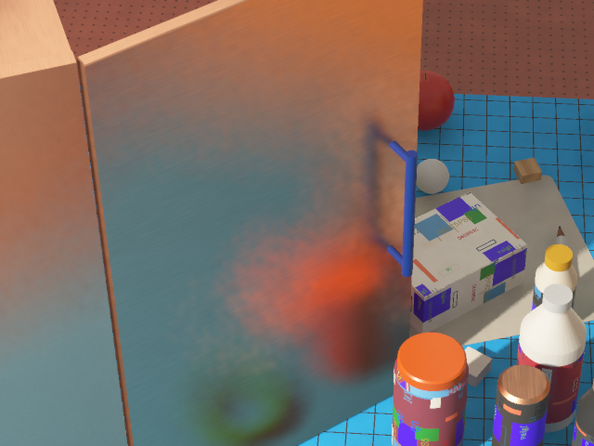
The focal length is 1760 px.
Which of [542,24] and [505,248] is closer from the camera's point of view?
[505,248]

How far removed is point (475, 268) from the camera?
1997 millimetres

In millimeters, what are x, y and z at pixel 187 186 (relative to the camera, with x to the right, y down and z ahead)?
(-97, -32, 1552)

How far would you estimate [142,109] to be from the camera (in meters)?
1.46

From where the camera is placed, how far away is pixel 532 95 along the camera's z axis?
332.1cm

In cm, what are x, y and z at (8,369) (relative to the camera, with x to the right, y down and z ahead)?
(-26.4, 13.4, 161.4)

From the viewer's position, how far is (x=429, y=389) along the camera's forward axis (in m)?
1.78

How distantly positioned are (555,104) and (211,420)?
754 millimetres

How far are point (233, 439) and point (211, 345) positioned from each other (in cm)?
15.7

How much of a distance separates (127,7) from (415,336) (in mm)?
1858

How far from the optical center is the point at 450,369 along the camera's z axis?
1.79 metres

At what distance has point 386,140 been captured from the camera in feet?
5.49

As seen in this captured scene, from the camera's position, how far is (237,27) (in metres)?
1.47

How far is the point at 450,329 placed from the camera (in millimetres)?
2017

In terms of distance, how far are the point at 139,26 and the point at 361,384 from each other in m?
1.73

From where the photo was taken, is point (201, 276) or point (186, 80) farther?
point (201, 276)

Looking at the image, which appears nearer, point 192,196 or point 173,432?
point 192,196
